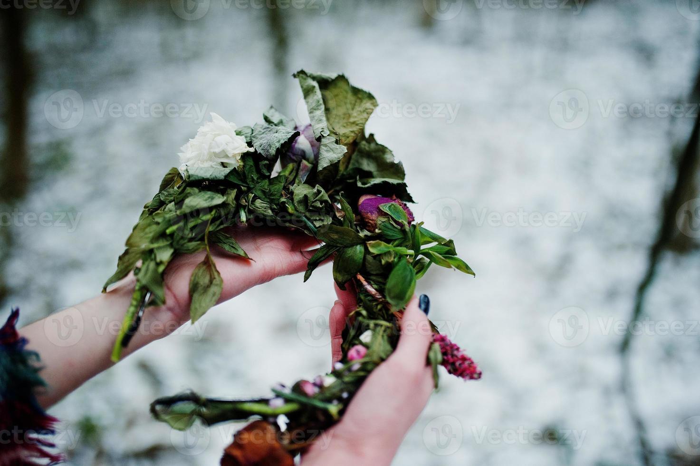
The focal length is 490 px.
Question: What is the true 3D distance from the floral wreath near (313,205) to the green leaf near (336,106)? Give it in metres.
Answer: 0.10 metres.

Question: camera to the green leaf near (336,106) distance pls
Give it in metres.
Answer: 0.44 metres.

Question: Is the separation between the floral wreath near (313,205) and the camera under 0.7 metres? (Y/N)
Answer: Y.

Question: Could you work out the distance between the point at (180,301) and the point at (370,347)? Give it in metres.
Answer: 0.16 metres.

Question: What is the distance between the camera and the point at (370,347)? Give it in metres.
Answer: 0.36 metres.

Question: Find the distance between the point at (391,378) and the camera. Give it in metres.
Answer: 0.34 metres.

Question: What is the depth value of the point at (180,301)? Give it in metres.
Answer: 0.40 metres.

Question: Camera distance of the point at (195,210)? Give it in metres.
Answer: 0.39 metres.

